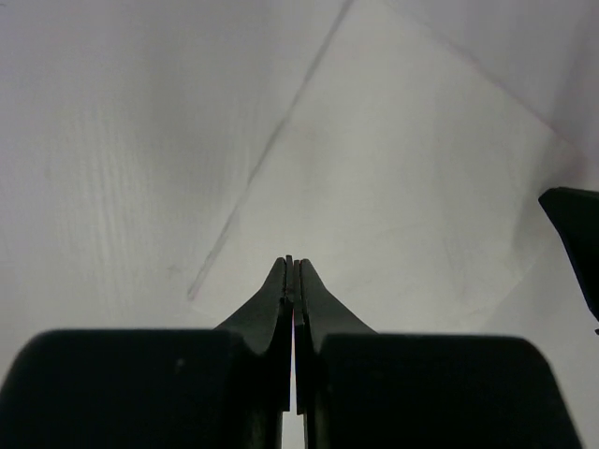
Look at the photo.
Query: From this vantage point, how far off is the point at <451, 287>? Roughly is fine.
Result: Close to 25 centimetres.
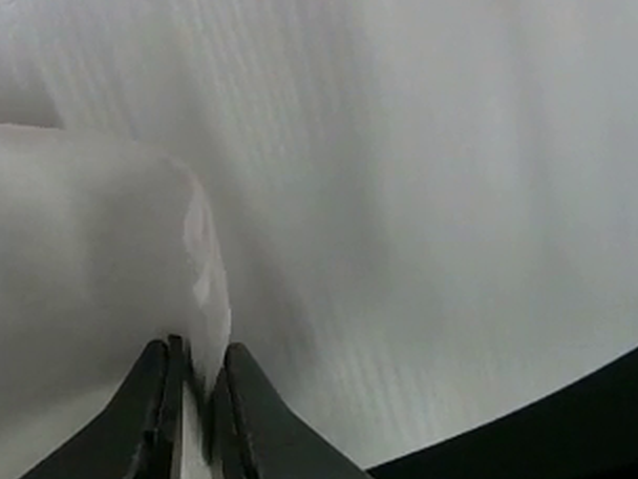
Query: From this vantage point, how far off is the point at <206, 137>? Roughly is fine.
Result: Close to 17 centimetres.
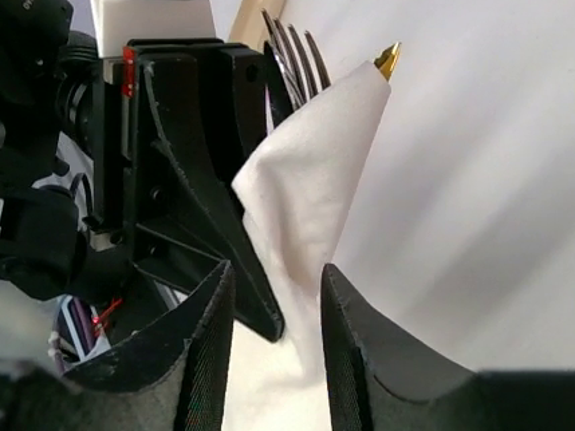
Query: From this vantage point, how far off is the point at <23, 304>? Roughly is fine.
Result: Close to 64 centimetres.
